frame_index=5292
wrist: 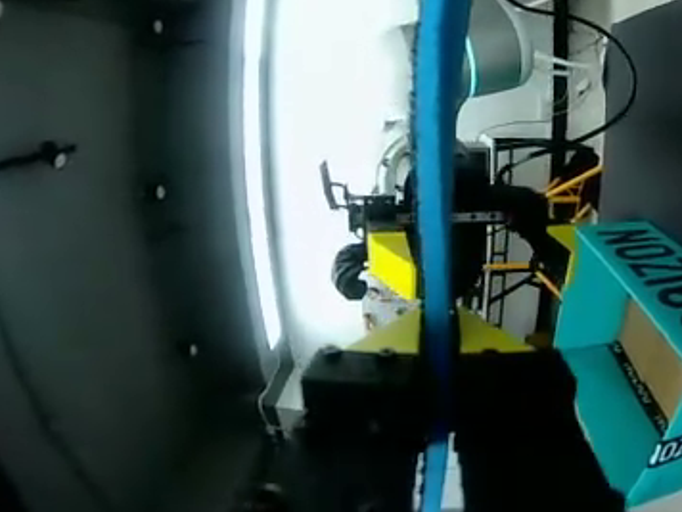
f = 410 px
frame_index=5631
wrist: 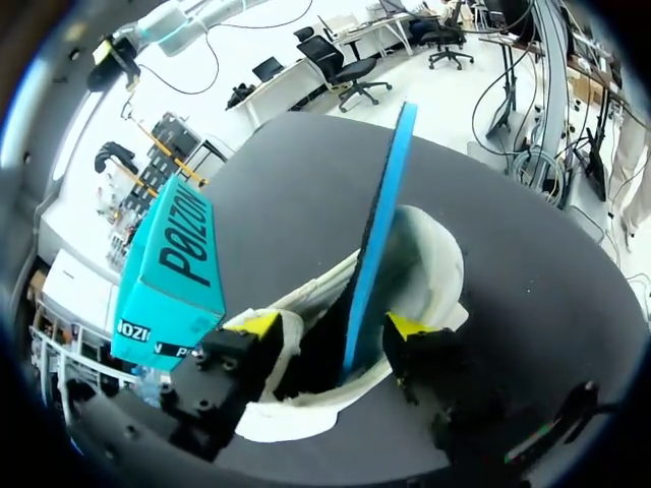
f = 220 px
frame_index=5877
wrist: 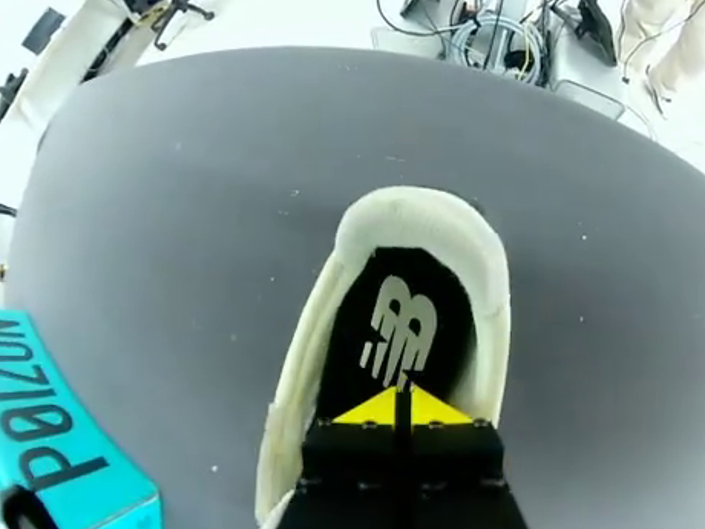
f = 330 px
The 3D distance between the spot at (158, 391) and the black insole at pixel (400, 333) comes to 0.2m.
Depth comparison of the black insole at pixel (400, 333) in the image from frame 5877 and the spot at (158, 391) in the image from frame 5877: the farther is the spot at (158, 391) in the image from frame 5877.
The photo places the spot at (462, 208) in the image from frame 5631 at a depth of 0.2m.
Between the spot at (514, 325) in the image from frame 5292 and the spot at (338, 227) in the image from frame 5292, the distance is 1.9m.
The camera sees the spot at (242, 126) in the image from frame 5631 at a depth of 2.4m.
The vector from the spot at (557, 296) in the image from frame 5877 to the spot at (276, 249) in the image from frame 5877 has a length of 0.2m.
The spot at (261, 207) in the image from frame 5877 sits 0.2m from the camera.
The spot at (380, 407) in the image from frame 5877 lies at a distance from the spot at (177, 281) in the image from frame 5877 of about 0.2m.
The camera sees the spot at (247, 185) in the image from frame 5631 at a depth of 0.5m.
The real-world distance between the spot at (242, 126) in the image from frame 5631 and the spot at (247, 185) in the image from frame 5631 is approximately 2.6m.
